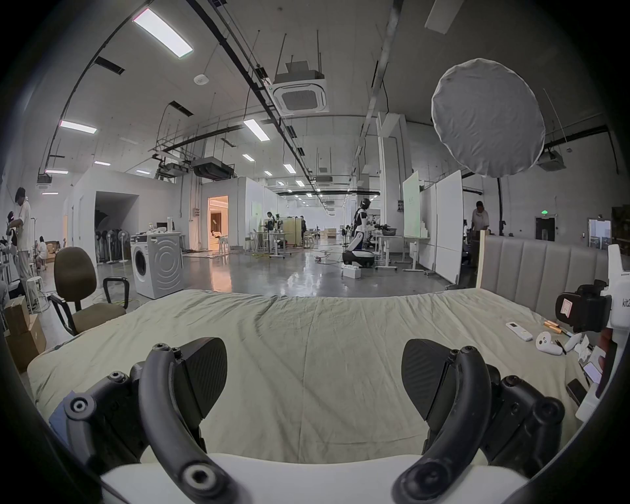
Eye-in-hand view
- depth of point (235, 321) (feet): 2.2
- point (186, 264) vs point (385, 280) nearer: point (385, 280)
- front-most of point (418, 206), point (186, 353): point (186, 353)
